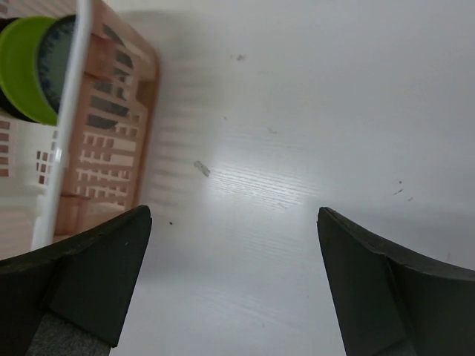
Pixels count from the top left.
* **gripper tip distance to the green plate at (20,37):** 41.5 cm
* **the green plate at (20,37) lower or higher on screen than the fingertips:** higher
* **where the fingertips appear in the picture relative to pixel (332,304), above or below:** above
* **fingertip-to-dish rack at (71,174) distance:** 25.2 cm
